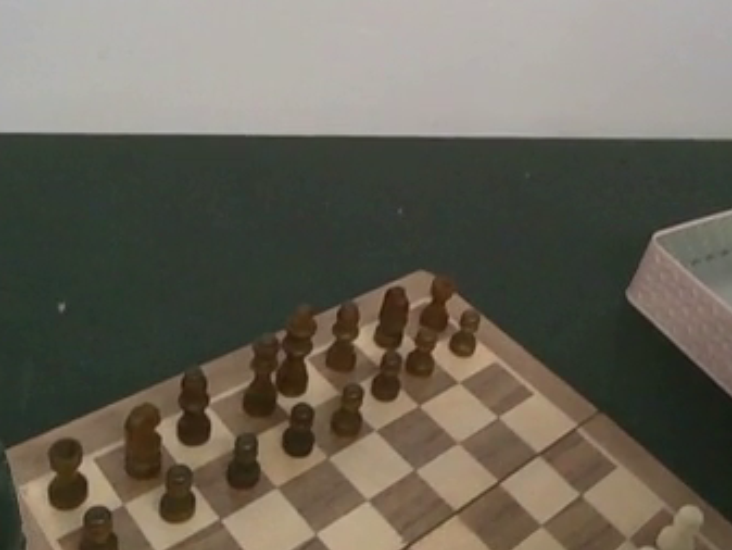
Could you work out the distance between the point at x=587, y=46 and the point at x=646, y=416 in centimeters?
37.1 centimeters
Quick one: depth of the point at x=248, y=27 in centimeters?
65.6 centimeters
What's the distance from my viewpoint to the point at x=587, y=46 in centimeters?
74.4 centimeters
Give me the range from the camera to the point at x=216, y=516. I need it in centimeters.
38.8 centimeters
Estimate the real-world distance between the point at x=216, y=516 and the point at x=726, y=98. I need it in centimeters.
67.0 centimeters
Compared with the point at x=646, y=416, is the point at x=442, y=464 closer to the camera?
yes
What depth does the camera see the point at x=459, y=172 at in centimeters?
69.5 centimeters
